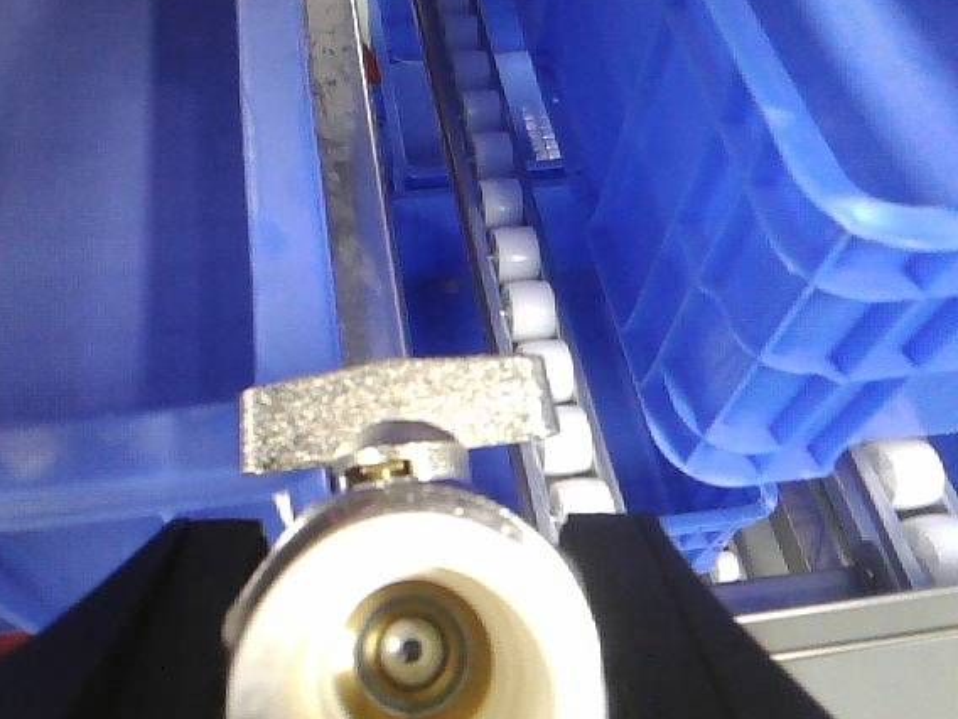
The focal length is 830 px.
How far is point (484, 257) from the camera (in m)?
0.42
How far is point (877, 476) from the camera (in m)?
0.35
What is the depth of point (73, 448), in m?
0.18
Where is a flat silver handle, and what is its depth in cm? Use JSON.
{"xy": [387, 417], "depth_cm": 11.5}
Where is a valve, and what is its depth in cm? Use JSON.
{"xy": [415, 613], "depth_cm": 9.0}
